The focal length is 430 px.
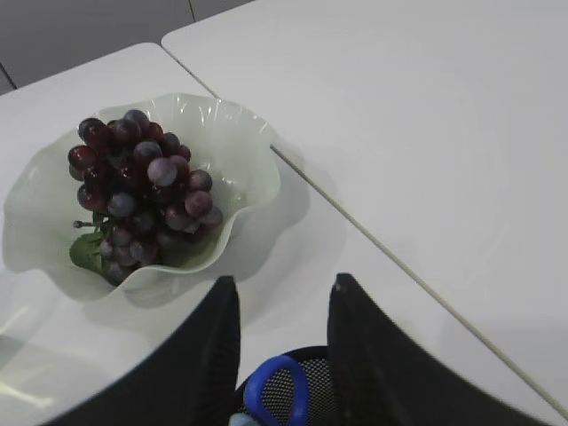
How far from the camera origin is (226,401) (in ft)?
0.318

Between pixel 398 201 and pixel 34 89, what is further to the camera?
pixel 34 89

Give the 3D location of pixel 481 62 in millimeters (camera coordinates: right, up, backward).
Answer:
(225, 154, -505)

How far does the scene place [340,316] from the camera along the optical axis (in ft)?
0.330

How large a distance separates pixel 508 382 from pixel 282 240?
0.181 m

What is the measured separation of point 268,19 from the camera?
0.662 meters

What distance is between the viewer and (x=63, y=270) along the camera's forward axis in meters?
0.301

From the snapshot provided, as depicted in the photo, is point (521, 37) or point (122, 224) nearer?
point (122, 224)

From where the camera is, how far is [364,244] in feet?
1.125

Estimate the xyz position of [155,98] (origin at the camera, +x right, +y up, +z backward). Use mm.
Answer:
(-127, 95, -426)

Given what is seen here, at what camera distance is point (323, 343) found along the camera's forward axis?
0.289 metres

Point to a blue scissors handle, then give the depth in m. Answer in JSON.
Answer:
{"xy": [275, 362], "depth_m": 0.172}

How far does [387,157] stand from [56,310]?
306 millimetres

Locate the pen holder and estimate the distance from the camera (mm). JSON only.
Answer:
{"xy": [312, 351], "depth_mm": 179}

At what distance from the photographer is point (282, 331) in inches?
11.76

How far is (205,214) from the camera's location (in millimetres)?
304

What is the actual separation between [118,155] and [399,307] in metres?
0.224

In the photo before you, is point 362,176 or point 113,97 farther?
point 113,97

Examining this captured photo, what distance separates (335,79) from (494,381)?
36.4cm
